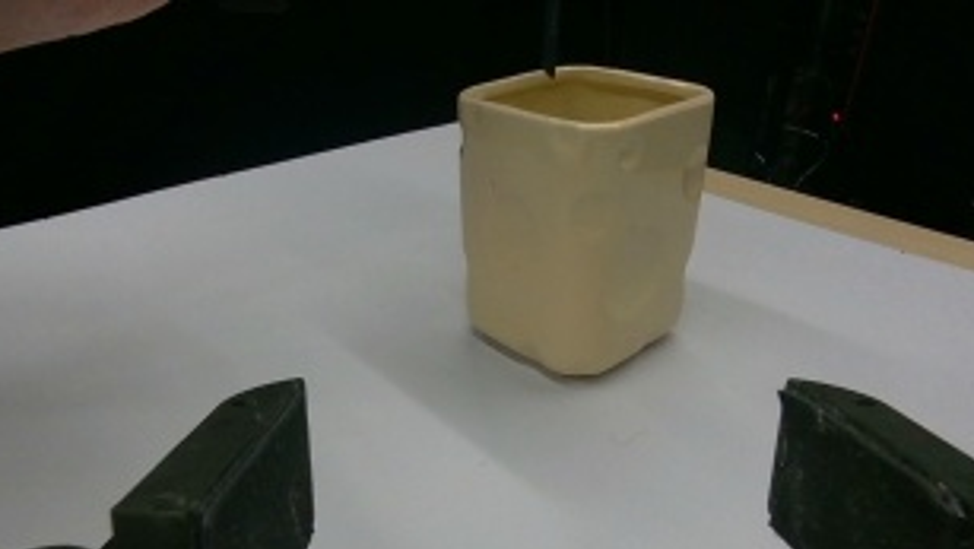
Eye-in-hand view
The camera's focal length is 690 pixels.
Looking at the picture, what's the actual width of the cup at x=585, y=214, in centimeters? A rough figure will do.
About 10 centimeters, judging by the image.
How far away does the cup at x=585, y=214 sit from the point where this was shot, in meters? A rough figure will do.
0.25 meters or so.
